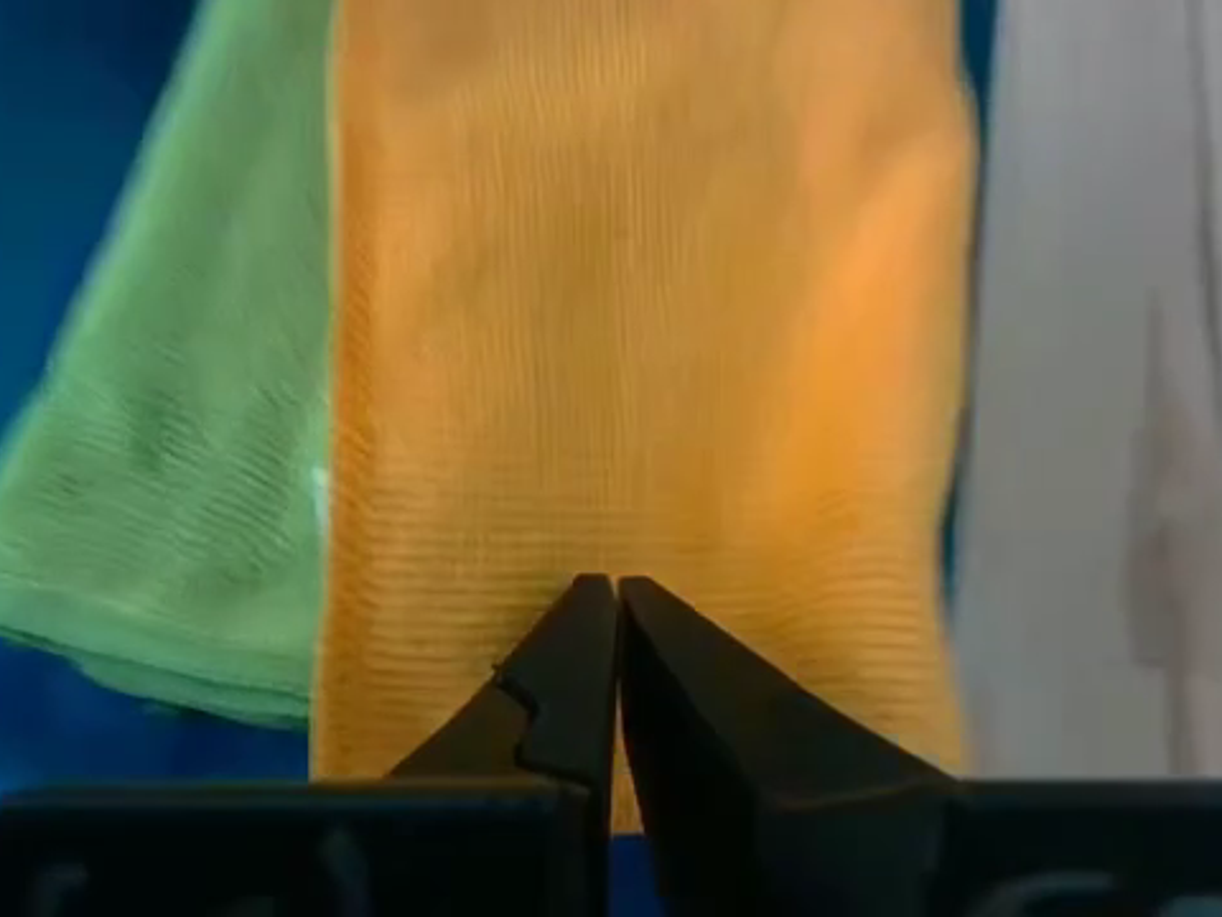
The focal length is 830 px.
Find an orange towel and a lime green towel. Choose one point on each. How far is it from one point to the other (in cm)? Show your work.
Orange towel: pixel (660, 177), depth: about 12.8 cm
Lime green towel: pixel (138, 546), depth: about 13.2 cm
Gap across the image: about 10.2 cm
Depth gap = 13.2 - 12.8 = 0.4 cm
Total distance = sqrt(gap across the image^2 + depth gap^2) = sqrt(10.2^2 + 0.4^2) = 10.2 cm
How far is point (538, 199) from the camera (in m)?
0.12
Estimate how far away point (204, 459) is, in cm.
13.8
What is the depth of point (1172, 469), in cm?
18.5
